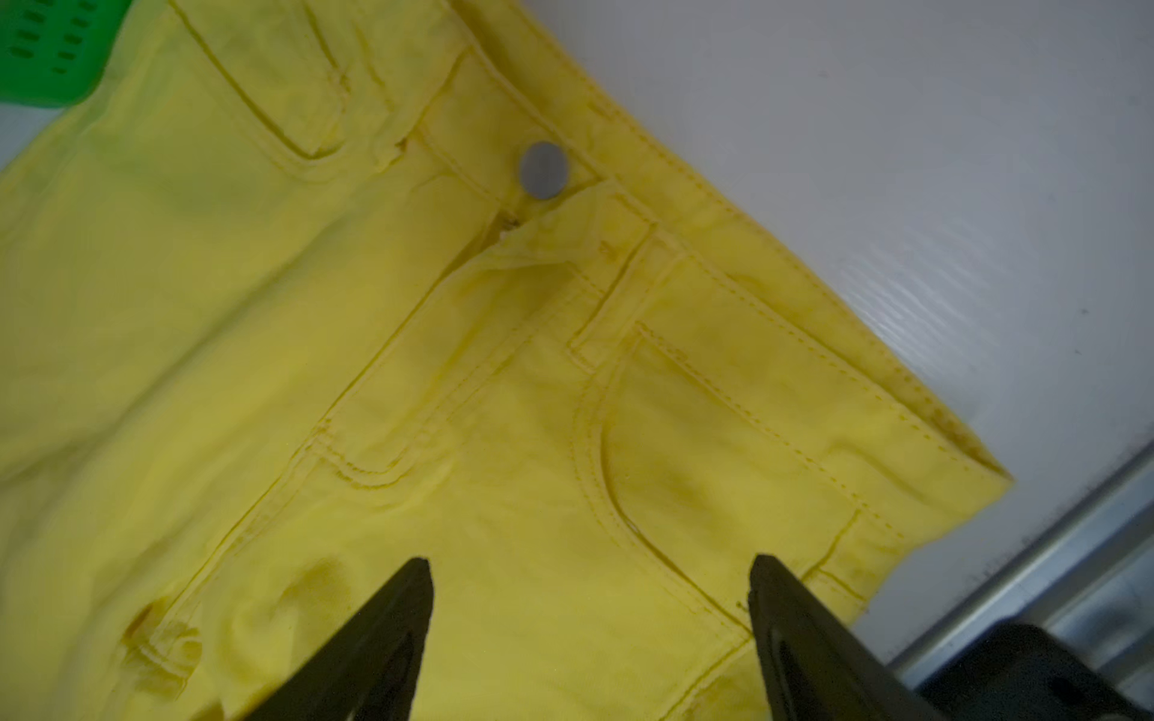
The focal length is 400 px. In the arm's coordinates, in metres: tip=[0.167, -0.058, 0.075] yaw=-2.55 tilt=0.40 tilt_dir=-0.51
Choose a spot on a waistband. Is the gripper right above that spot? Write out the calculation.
Waistband: at (780, 349)
Going straight down, the gripper lands at: (613, 472)
Offset right in the picture: about 0.058 m
Offset up in the picture: about 0.045 m
Picture right, in the arm's axes = (cos(yaw), sin(yaw)) = (cos(-2.55), sin(-2.55)) = (-0.830, -0.558)
Picture up, in the arm's axes = (-sin(yaw), cos(yaw)) = (0.558, -0.830)
Move = offset right * picture right + offset up * picture up = 0.058 * (-0.830, -0.558) + 0.045 * (0.558, -0.830) = (-0.023, -0.070) m
Target = tip + move = (0.167, -0.058) + (-0.023, -0.070) = (0.144, -0.128) m
Length of the move = sqrt((-0.023)^2 + (-0.070)^2) = 0.074 m
Lined up (within 0.02 m)? 0.074 >= 0.02, so no
